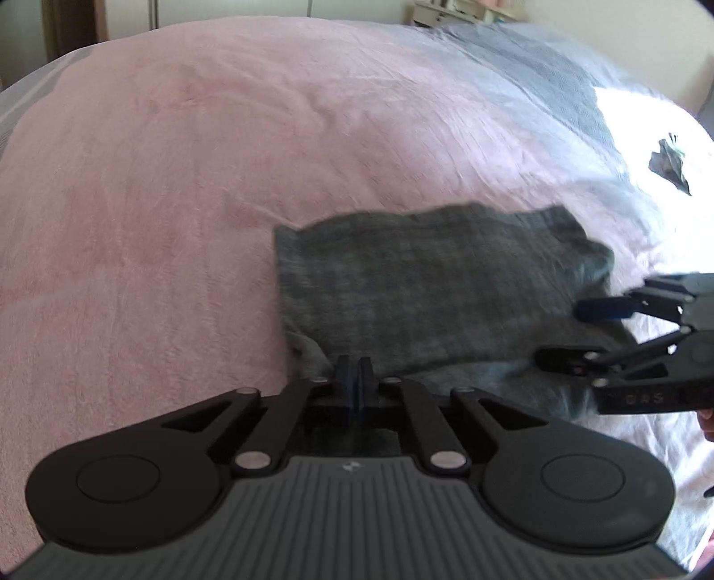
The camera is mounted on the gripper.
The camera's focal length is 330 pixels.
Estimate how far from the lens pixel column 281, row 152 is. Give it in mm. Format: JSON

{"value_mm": 290}

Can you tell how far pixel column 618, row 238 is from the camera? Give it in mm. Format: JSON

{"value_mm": 307}

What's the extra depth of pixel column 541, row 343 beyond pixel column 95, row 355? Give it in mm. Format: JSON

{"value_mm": 43}

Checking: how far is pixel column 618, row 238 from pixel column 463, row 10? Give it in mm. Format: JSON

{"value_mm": 1971}

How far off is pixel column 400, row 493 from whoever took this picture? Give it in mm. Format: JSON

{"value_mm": 52}

